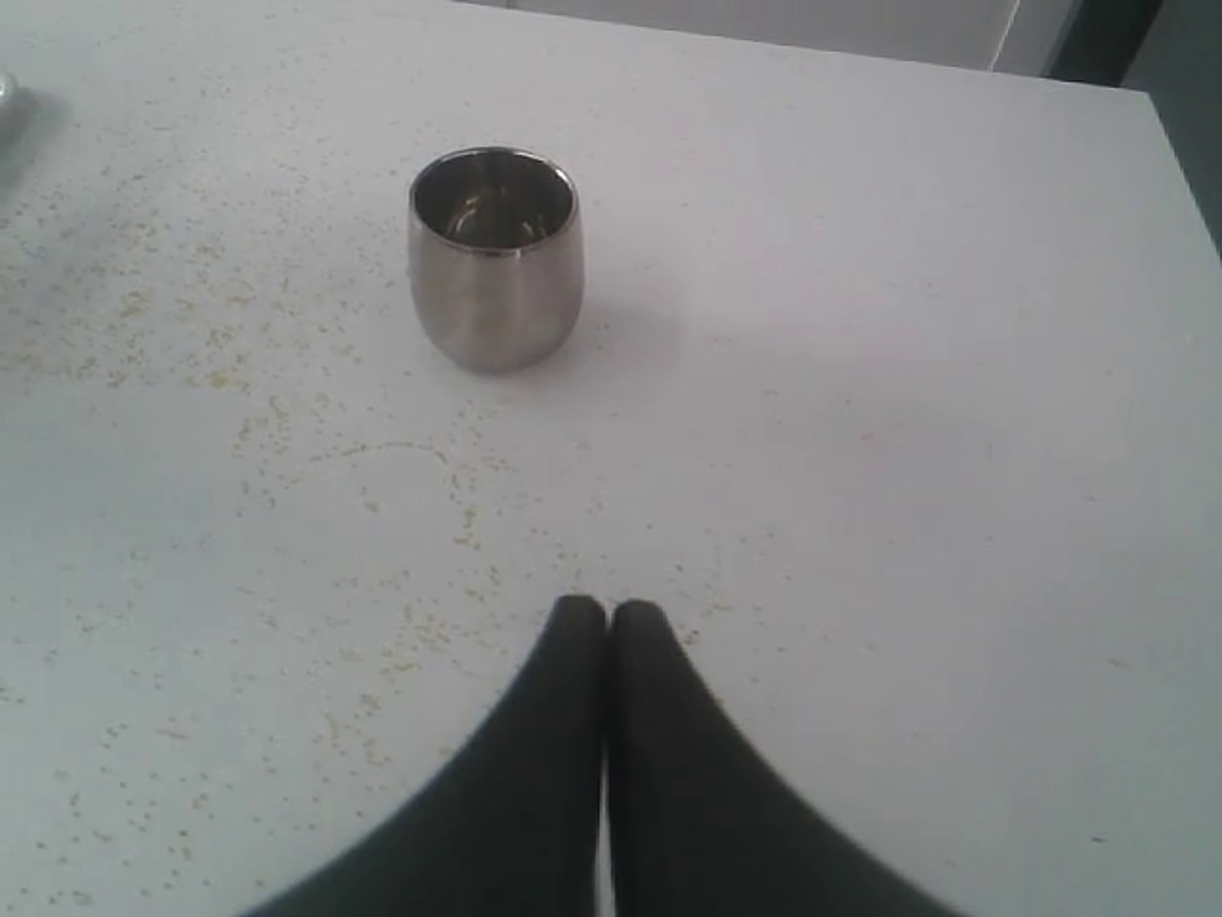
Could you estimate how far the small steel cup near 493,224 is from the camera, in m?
Around 0.406 metres.
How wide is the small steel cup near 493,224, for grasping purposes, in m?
Close to 0.070 metres.
